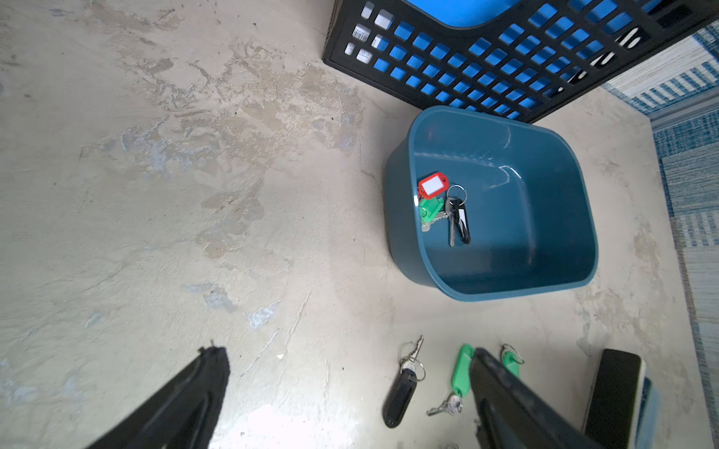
Prompt: To get farther from the black-tagged key at (401, 394), which way should the gripper slide sideways in the camera's view, right or left?
Options: right | left
Response: left

Prompt: If this photo were placed immediately to the right of another photo, would the storage box at (575, 163) be closer to the join than to this photo's outer edge?
Options: no | yes
Response: no

Prompt: Which image half, left or right, should the arm drop a lid in so it shares a side with the part of the storage box at (575, 163)?
Options: left | right
Response: right

